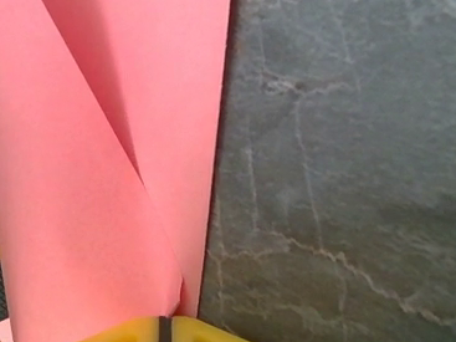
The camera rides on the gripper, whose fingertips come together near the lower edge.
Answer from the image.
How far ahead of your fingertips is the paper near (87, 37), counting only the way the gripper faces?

0.026 m.

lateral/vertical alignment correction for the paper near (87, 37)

Left by 0.016 m, up by 0.052 m.

